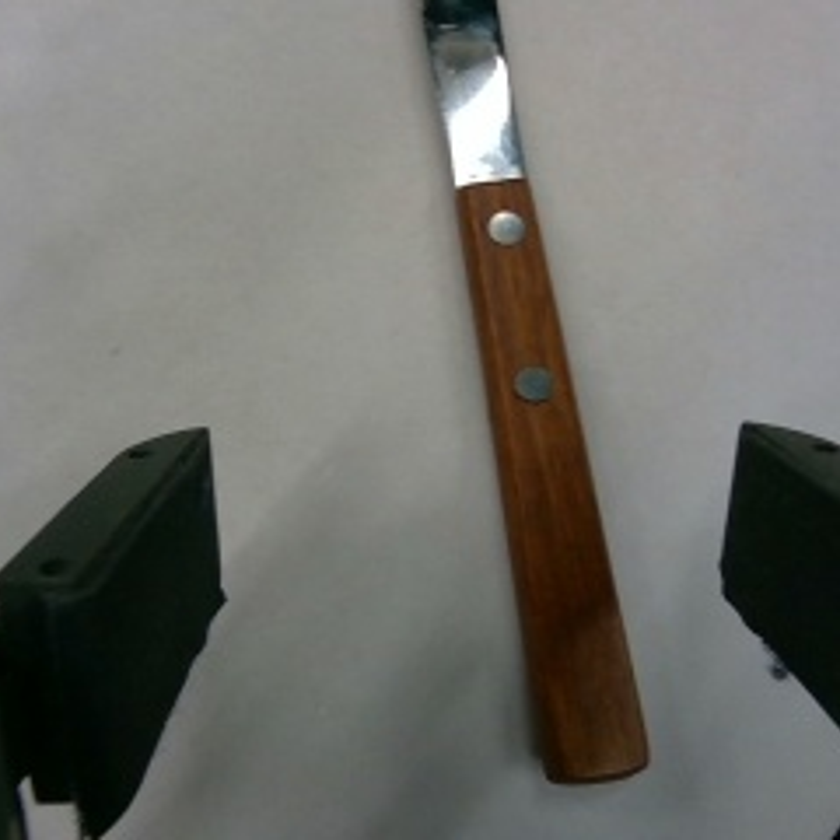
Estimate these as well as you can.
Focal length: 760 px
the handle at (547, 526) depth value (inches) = 4.7
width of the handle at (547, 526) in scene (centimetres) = 1.4
